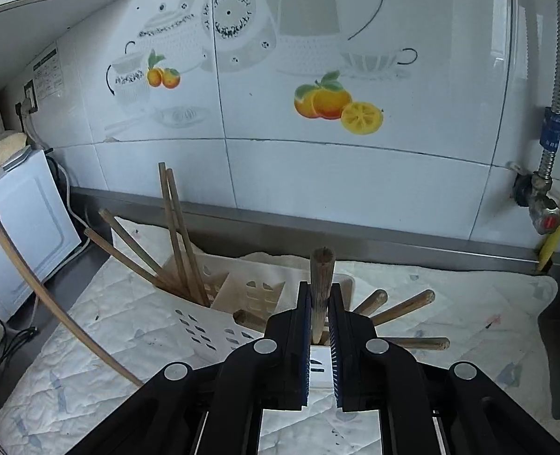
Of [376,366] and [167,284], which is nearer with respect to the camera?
[376,366]

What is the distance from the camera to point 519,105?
20.2cm

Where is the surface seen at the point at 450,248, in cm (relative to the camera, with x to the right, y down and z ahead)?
(21.3, 2.8, 31.7)

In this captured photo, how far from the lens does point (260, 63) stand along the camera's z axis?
0.29m

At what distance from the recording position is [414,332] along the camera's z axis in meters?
0.34

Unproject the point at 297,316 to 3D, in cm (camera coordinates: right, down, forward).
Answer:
(0.5, 3.1, 9.6)

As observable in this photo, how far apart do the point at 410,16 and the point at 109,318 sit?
584 millimetres

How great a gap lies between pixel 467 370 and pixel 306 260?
343 mm

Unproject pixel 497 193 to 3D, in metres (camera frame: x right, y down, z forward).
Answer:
(0.256, -0.039, 0.269)

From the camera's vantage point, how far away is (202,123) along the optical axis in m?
0.36

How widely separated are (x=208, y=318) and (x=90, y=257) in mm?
482

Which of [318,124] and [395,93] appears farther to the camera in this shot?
[318,124]

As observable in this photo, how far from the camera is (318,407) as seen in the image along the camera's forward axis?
28.3cm

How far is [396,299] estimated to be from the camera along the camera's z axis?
0.37 meters

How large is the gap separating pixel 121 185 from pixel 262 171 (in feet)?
1.09

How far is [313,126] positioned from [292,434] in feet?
1.15

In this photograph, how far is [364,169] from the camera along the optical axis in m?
0.32

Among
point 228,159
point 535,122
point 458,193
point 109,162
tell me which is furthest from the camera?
point 109,162

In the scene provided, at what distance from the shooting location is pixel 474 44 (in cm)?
19.1

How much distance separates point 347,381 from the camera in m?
0.07

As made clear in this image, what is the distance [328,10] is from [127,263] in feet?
1.04

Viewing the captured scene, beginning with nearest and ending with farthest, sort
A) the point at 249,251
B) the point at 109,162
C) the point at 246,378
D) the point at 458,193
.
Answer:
1. the point at 246,378
2. the point at 458,193
3. the point at 249,251
4. the point at 109,162

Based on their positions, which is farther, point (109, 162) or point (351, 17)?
point (109, 162)
